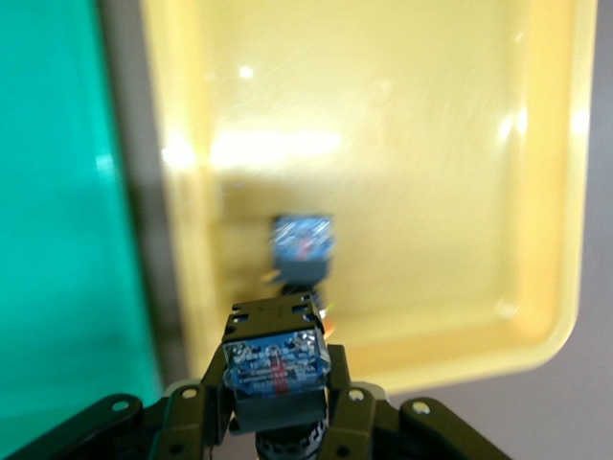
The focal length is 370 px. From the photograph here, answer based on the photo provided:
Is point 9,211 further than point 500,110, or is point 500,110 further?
point 500,110

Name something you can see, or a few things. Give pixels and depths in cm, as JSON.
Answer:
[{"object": "green tray", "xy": [49, 191], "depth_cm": 21.9}, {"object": "yellow tray", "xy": [431, 143], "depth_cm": 25.5}]

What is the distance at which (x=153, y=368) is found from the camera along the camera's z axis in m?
0.24

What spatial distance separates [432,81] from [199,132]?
157 mm

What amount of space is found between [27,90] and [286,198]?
0.528ft

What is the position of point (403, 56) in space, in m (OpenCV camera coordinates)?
(0.062, -0.116, 0.242)

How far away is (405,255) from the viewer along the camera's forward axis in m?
0.27

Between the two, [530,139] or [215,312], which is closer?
[215,312]

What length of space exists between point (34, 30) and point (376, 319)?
276mm

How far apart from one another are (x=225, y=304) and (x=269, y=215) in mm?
64

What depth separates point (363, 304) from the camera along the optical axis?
266 mm

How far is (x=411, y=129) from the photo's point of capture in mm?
251

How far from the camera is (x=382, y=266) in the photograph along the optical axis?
0.26m

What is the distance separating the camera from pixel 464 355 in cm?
26.2

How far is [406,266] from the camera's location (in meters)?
0.27

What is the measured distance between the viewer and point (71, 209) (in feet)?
0.73

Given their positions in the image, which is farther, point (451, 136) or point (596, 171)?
point (596, 171)

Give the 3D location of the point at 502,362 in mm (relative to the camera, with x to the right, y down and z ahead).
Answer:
(139, 94, 264)
